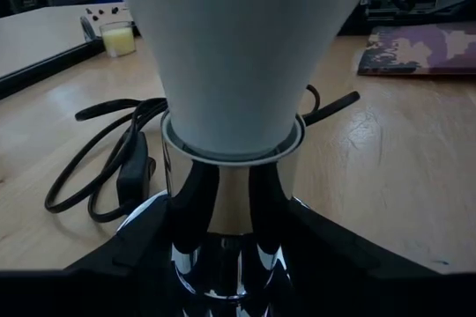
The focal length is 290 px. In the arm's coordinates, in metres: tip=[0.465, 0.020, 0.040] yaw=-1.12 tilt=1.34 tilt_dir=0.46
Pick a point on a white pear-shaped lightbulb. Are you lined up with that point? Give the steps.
White pear-shaped lightbulb: at (238, 48)
Spot straight below the gripper: (225, 272)
Error right in the picture: about 0.001 m
Error up in the picture: about -0.025 m (measured parallel to the ground, though from here the point appears above the landing spot)
Picture right, in the arm's axes = (cos(yaw), sin(yaw)) = (cos(-1.12), sin(-1.12)) = (0.436, -0.900)
Picture up, in the arm's axes = (-sin(yaw), cos(yaw)) = (0.900, 0.436)
Move = error right * picture right + error up * picture up = 0.001 * (0.436, -0.900) + (-0.025) * (0.900, 0.436) = (-0.022, -0.012) m
New position = tip + move = (0.465, 0.020) + (-0.022, -0.012) = (0.443, 0.008) m
Distance to move = sqrt((-0.022)^2 + (-0.012)^2) = 0.025 m
Lined up (within 0.02 m)? 0.025 >= 0.02, so no
